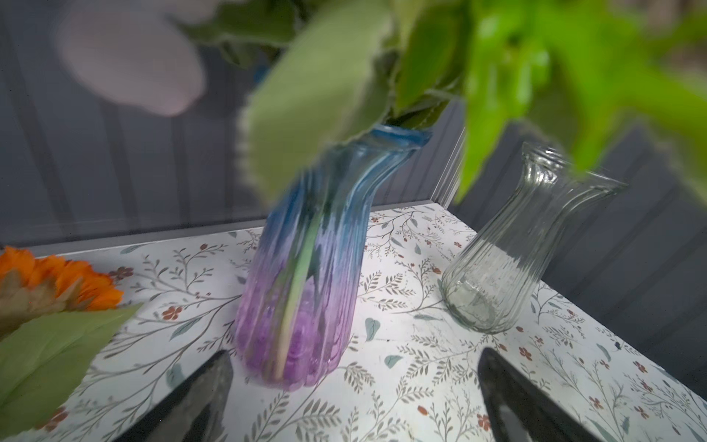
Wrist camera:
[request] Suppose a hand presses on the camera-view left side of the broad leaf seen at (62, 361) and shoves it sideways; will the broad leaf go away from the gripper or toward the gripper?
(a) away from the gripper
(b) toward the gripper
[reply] b
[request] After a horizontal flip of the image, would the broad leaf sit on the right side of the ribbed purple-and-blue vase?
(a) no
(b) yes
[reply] b
